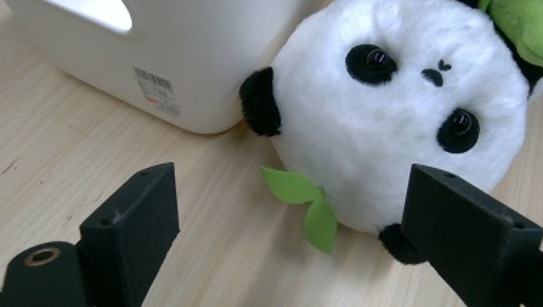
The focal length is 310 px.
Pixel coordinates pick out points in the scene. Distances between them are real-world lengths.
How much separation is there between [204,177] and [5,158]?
0.135m

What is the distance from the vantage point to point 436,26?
13.6cm

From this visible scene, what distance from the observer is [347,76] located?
0.473ft

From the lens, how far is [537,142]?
0.820ft

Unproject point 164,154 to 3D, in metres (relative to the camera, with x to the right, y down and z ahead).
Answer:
(-0.076, 0.001, 0.216)

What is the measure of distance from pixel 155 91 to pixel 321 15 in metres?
0.107

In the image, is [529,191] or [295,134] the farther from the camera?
[529,191]

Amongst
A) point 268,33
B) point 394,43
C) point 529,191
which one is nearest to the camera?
point 394,43

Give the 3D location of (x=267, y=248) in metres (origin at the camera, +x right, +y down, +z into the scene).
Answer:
(-0.003, 0.059, 0.191)

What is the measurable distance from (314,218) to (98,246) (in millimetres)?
117

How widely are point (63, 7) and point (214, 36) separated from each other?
89 mm

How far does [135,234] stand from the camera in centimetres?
7.1

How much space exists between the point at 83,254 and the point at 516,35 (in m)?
0.189

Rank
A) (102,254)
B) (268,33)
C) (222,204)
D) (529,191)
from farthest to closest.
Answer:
(529,191), (222,204), (268,33), (102,254)

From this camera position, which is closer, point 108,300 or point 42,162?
point 108,300

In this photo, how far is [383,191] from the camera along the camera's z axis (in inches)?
5.60

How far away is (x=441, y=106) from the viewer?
128 millimetres

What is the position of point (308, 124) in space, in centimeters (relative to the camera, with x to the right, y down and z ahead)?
(1.7, -1.4, 14.8)

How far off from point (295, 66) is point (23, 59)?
233mm

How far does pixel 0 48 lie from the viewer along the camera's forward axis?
25.1 cm

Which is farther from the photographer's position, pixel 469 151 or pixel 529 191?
pixel 529 191

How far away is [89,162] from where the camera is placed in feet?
0.683

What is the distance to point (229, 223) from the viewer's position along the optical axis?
7.74 inches
